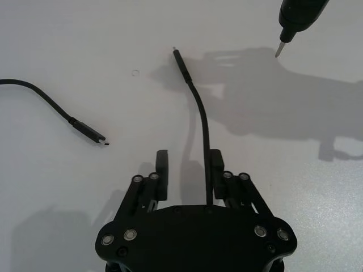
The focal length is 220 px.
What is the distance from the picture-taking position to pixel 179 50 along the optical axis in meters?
0.237

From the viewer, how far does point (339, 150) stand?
21.0 cm

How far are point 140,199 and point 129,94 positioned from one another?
4.46 inches

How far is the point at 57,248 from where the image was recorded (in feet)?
0.507

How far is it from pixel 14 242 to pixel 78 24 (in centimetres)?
22.2

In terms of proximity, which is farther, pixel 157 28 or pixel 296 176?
pixel 157 28

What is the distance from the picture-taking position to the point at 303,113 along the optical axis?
0.224 meters

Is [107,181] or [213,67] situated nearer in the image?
[107,181]

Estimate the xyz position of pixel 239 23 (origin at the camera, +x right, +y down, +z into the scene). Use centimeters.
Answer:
(7.3, -14.1, 27.6)

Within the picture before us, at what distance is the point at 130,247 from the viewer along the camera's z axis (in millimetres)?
94

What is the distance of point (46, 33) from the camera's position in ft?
0.790

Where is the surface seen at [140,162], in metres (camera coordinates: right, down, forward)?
(-0.033, 0.021, 0.185)

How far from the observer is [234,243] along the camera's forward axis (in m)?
0.094

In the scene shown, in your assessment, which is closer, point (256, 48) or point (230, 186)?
point (230, 186)

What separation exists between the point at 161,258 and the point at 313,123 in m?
0.201

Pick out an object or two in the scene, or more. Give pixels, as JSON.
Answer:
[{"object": "cable", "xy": [200, 107]}]

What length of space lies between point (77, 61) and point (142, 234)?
196 mm

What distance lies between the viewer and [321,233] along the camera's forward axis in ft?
0.571
